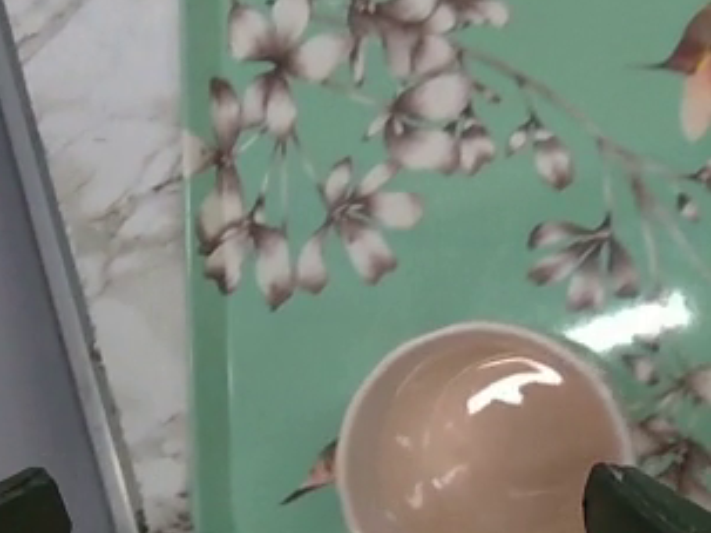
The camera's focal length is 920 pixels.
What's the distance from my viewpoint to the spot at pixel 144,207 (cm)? About 41.0 centimetres
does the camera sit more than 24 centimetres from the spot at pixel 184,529 Yes
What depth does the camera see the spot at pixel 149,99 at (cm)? About 41.5 centimetres
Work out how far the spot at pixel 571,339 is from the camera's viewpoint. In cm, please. About 34.5 centimetres
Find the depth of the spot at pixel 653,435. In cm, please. About 33.3 centimetres
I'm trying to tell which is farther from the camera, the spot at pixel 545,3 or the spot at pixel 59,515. The spot at pixel 545,3
